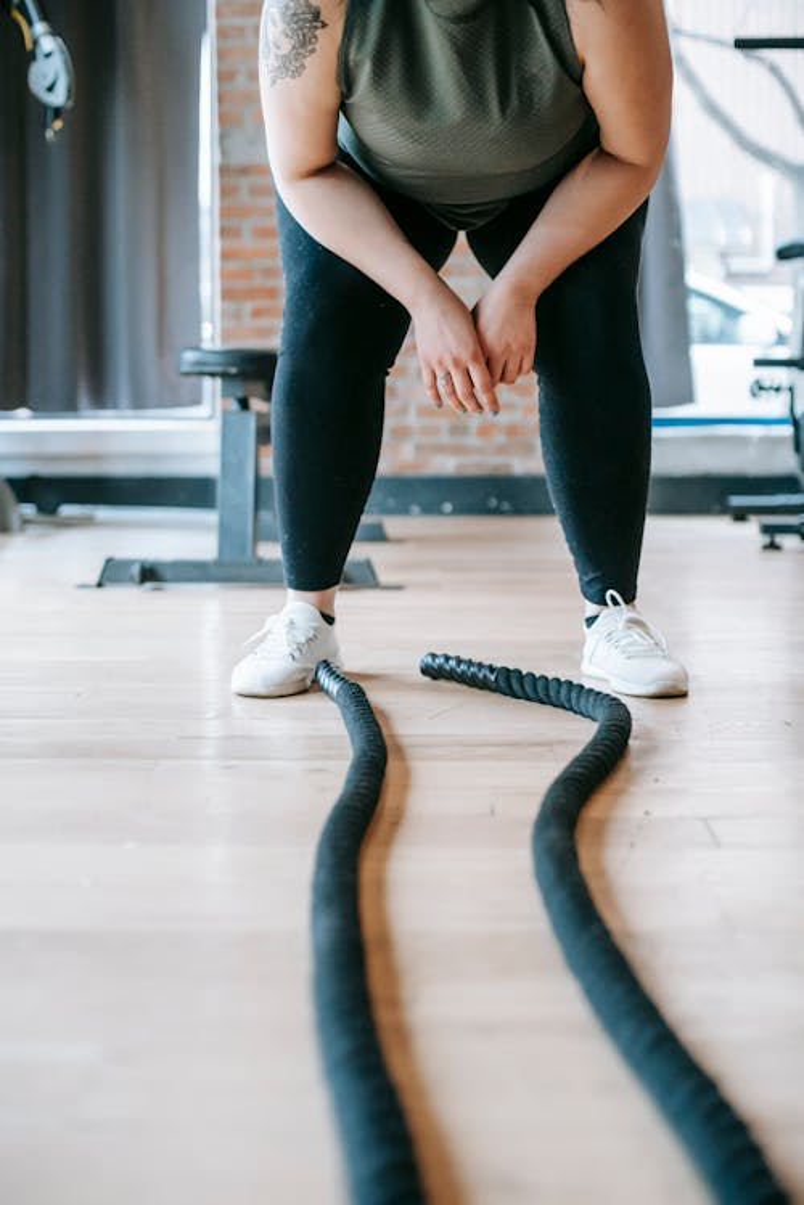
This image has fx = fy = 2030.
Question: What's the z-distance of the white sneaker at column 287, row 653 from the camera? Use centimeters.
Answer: From the lens, the white sneaker at column 287, row 653 is about 272.2 centimeters away.

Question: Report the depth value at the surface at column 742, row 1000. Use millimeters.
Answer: The camera sees the surface at column 742, row 1000 at a depth of 1781 millimeters.

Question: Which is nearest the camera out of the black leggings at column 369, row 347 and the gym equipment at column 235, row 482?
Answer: When the black leggings at column 369, row 347 and the gym equipment at column 235, row 482 are compared by distance to the camera, the closer is the black leggings.

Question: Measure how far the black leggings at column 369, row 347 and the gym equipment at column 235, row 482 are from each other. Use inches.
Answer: The distance separating the black leggings at column 369, row 347 and the gym equipment at column 235, row 482 is roughly 60.2 inches.

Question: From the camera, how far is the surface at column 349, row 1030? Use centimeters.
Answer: From where the picture was taken, the surface at column 349, row 1030 is about 169.8 centimeters away.

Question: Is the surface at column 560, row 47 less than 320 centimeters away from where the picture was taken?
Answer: Yes

